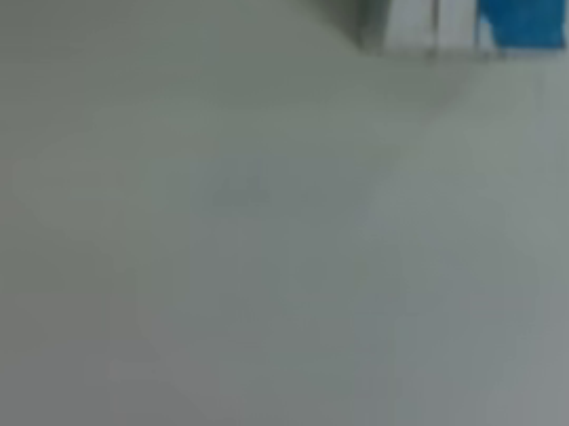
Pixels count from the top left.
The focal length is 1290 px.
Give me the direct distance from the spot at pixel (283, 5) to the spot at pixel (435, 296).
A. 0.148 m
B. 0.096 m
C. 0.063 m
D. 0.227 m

B

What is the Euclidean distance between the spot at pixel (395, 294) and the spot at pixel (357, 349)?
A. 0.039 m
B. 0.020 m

B

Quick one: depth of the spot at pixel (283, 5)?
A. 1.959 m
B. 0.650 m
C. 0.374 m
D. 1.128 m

C

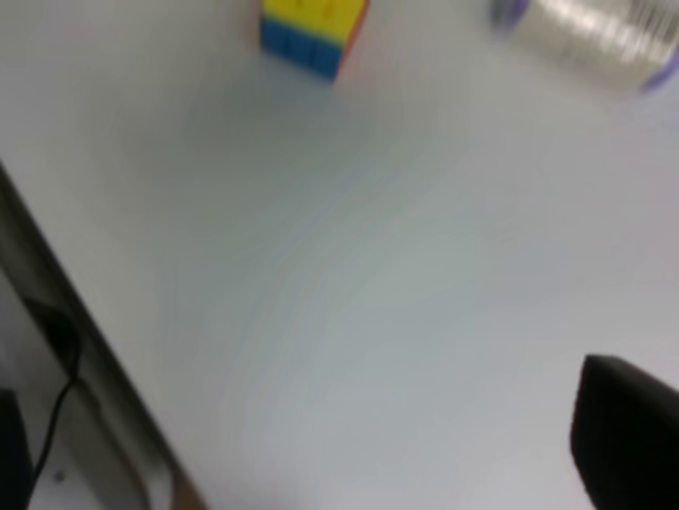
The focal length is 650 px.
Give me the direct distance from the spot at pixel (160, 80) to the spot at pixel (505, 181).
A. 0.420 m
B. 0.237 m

B

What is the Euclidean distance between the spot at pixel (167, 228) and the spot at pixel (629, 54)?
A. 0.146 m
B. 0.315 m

B

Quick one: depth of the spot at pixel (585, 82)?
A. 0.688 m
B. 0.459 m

B

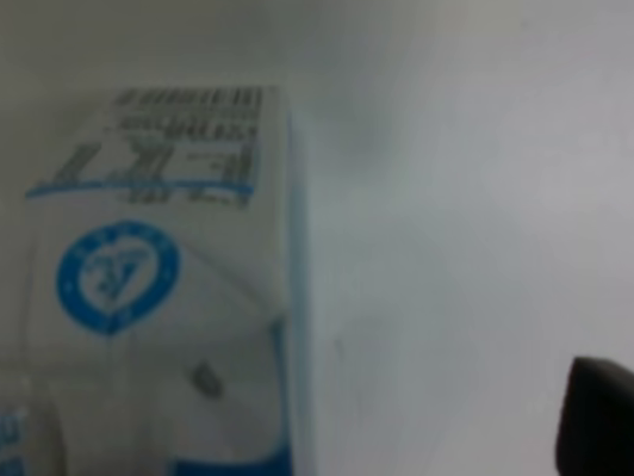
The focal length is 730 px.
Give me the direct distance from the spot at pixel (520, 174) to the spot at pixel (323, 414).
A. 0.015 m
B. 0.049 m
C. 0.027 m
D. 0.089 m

D

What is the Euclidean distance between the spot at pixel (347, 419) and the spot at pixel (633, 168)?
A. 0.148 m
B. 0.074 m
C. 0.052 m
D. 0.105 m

D

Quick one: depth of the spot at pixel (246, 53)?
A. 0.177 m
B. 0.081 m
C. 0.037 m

A

